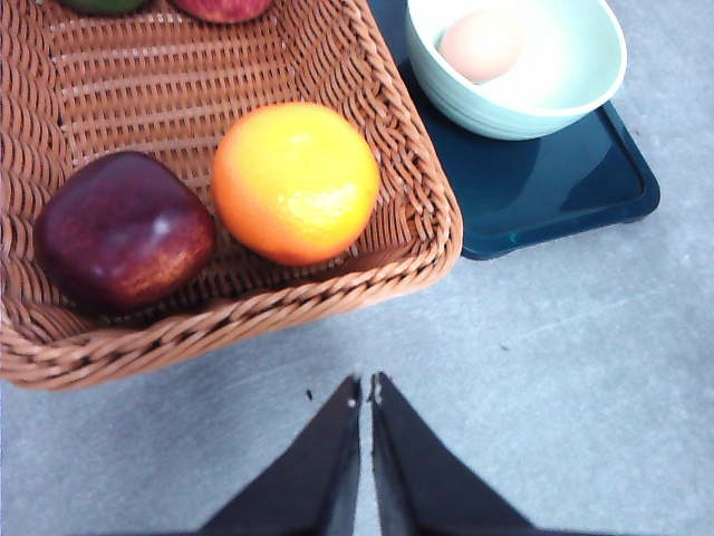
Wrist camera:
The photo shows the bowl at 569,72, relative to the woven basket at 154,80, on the right.
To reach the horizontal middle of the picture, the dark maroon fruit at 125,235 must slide right.
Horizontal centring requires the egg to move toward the left.
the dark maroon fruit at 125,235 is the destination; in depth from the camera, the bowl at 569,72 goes closer
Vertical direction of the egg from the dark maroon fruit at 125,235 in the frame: up
